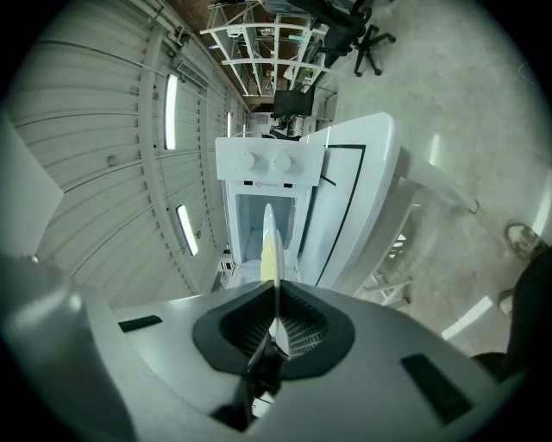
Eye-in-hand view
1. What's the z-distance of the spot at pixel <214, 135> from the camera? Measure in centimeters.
328 centimeters
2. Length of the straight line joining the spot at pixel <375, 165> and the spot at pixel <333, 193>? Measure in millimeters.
120 millimeters
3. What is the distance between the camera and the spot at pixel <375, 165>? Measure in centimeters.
14 centimeters
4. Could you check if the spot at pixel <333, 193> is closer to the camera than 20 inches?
yes
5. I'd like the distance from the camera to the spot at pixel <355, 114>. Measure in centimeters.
110 centimeters
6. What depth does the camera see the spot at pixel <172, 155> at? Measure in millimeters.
2008 millimeters
